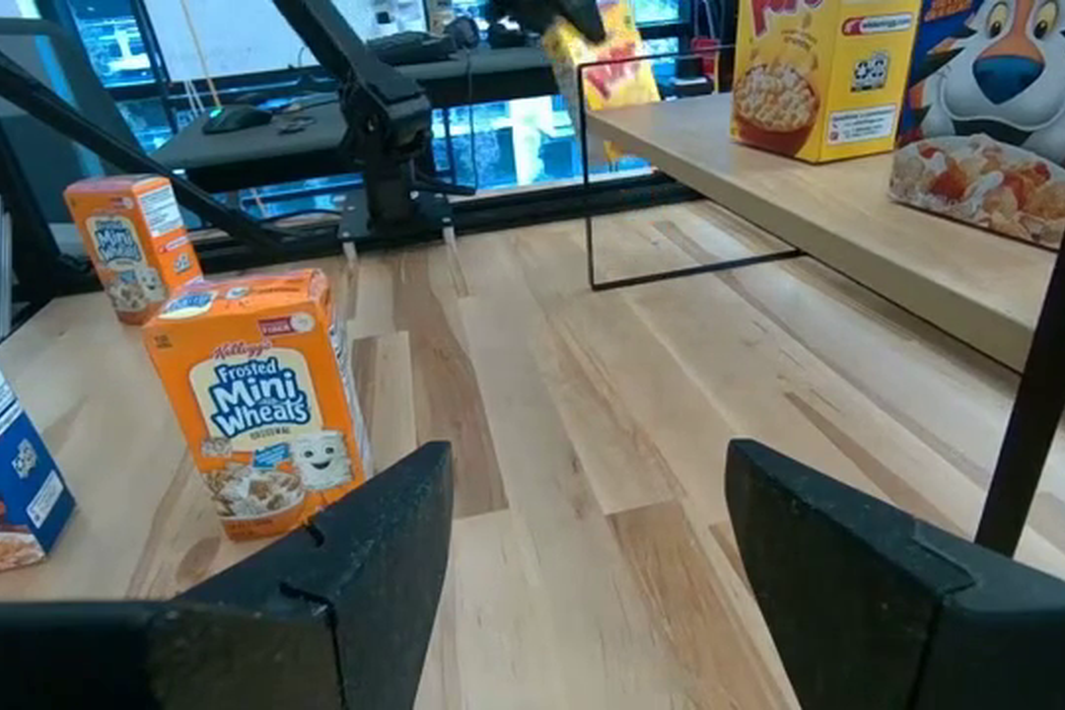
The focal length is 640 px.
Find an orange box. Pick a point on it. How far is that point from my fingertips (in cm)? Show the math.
Where the fingertips would meet: at (600, 464), depth ≈ 10.9 cm
Orange box: at (123, 208), depth ≈ 51.3 cm
Ahead = object depth - fingertip depth = 51.3 - 10.9 = 40.4 cm
Right of the fingertips ≈ -34.6 cm
Down from the fingertips ≈ -13.8 cm
Distance = sqrt(ahead^2 + right^2 + down^2) = sqrt(40.4^2 + (-34.6)^2 + (-13.8)^2) = 55.0 cm
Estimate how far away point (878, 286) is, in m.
0.196
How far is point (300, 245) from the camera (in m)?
0.694
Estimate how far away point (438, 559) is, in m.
0.095
